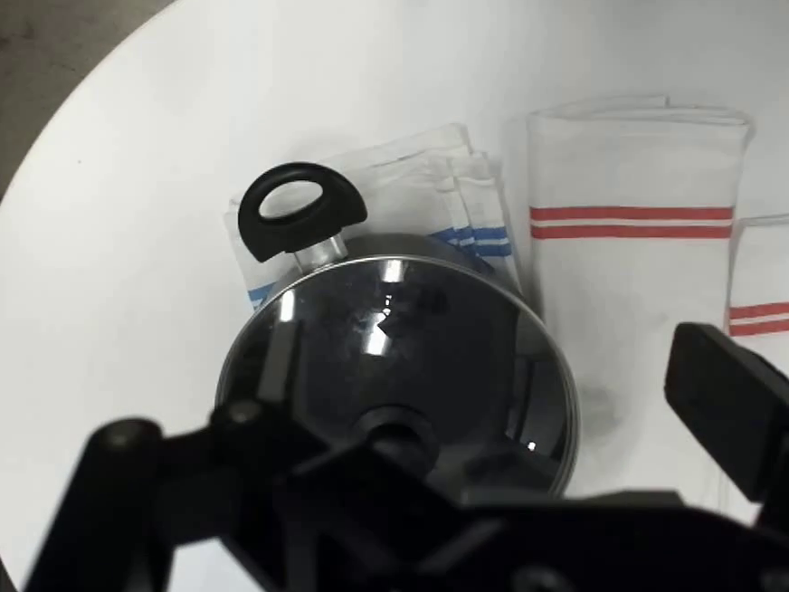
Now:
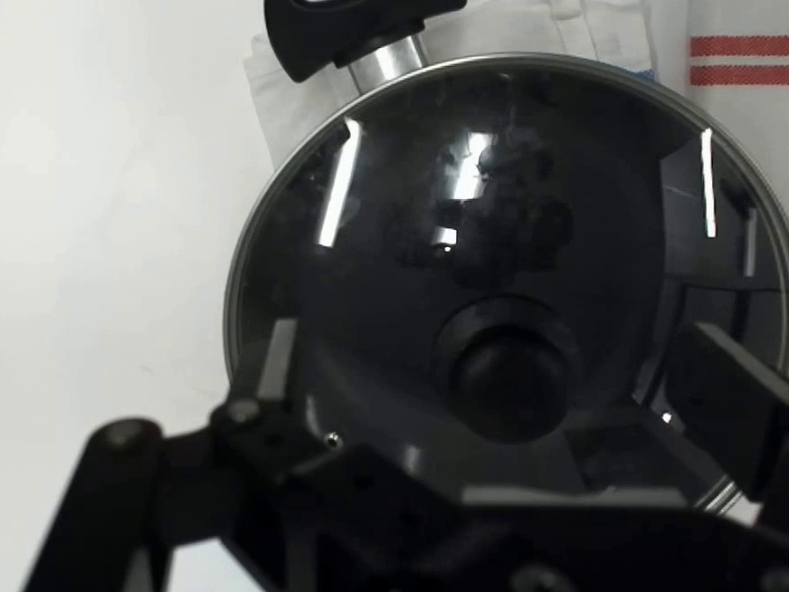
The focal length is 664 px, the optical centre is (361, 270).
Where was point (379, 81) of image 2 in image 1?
[314, 264]
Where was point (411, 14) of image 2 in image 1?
[331, 227]
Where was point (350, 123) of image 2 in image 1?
[294, 295]
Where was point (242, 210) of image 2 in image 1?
[223, 313]
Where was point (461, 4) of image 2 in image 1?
[363, 217]
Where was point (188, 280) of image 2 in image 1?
[184, 361]
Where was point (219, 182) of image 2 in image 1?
[207, 293]
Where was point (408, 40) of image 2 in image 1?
[331, 239]
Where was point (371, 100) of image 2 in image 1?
[307, 281]
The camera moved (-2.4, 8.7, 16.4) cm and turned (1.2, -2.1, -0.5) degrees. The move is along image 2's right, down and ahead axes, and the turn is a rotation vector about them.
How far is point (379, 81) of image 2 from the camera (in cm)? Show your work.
In image 1: (314, 264)
Lens distortion: small
Corrected for the turn = (314, 264) rotated by (-1.2, 2.1, 0.5) degrees = (338, 278)
Disparity in y = 278 - 81 = 197 px
Pixels from centre = 278 - 270 = 8 px
Depth = (focal length * move down - pixels from centre * move ahead) / disparity = (664 * 8.7 - 8 * 16.4) / 197 = (5776.8 - 131.2) / 197 = 5645.6 / 197 = 28.7 cm
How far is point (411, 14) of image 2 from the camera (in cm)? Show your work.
In image 1: (331, 227)
Lens distortion: small
Corrected for the turn = (331, 227) rotated by (-1.2, 2.1, 0.5) degrees = (356, 241)
Disparity in y = 241 - 14 = 227 px
Pixels from centre = 241 - 270 = -29 px
Depth = (focal length * move down - pixels from centre * move ahead) / disparity = (664 * 8.7 - (-29) * 16.4) / 227 = (5776.8 - (-475.6)) / 227 = 6252.4 / 227 = 27.5 cm
